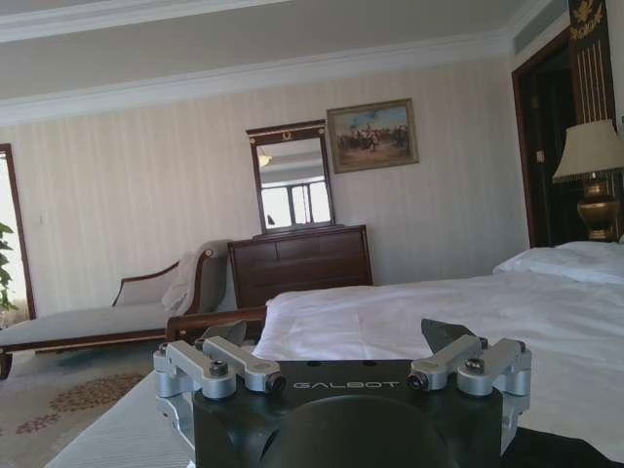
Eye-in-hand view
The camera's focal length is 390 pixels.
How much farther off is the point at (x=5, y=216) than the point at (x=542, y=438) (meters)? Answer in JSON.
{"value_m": 3.41}
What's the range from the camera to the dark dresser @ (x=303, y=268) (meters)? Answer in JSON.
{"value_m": 3.21}
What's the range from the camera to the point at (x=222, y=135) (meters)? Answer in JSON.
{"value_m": 3.67}
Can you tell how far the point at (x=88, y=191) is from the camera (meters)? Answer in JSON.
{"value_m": 3.72}
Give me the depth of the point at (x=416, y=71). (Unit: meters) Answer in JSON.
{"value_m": 3.61}
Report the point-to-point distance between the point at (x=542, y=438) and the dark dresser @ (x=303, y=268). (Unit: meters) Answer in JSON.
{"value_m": 2.82}
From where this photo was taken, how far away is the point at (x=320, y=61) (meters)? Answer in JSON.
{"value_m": 3.63}
